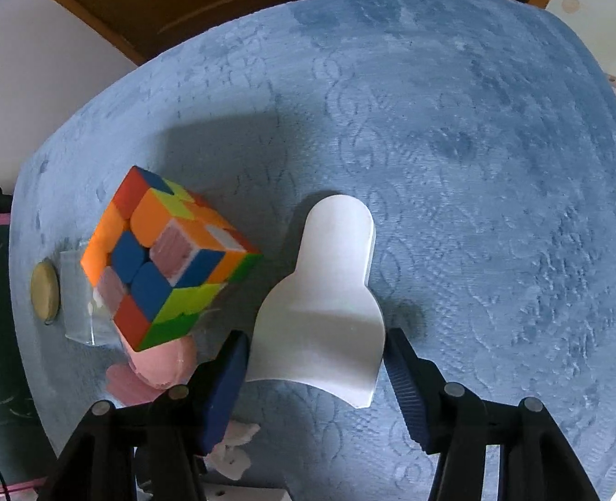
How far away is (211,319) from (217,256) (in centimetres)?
5.6

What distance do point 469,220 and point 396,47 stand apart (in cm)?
10.7

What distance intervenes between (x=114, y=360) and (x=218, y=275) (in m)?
0.13

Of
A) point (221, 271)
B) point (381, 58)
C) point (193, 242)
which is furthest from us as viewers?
point (381, 58)

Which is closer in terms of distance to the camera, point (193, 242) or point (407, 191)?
point (193, 242)

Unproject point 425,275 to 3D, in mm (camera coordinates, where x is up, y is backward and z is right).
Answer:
(-11, -119, 52)

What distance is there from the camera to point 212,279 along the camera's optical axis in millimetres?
106

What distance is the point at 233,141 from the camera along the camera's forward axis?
14.3 cm

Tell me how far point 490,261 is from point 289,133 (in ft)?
0.38

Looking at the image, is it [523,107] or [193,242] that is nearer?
[193,242]

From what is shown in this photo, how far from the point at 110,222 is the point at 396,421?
158 mm

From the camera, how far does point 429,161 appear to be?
0.398ft

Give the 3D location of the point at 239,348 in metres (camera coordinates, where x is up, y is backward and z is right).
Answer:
(-0.036, -0.099, -0.026)

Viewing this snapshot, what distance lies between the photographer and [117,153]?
16.3 cm

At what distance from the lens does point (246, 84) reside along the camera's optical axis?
0.474ft

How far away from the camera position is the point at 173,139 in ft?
0.50

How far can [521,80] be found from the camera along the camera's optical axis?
111mm

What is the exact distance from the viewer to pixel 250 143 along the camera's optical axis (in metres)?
0.14

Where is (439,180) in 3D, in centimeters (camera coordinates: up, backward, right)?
(3.3, -12.0, 6.1)

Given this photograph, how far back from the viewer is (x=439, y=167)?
0.12m

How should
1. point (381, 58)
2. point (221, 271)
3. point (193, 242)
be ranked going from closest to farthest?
1. point (193, 242)
2. point (221, 271)
3. point (381, 58)
